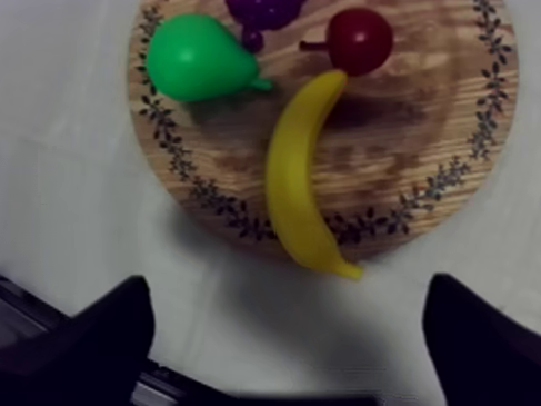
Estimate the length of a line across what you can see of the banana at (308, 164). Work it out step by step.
Physical size ≈ 12.4 cm
Edges: (302, 87), (317, 270)
Size in pixels = √((317 - 302)² + (270 - 87)²) = 184 px
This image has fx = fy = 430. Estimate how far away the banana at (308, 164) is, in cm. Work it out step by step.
Depth = focal length · physical size / size in pixels = 430 · 12.4 / 184 = 29.0 cm
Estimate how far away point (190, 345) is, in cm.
33.7
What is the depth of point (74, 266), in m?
0.340
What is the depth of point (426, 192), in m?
0.304
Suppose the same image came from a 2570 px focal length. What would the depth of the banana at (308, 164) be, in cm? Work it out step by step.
Depth = focal length · physical size / size in pixels = 2570 · 12.4 / 184 = 173.2 cm
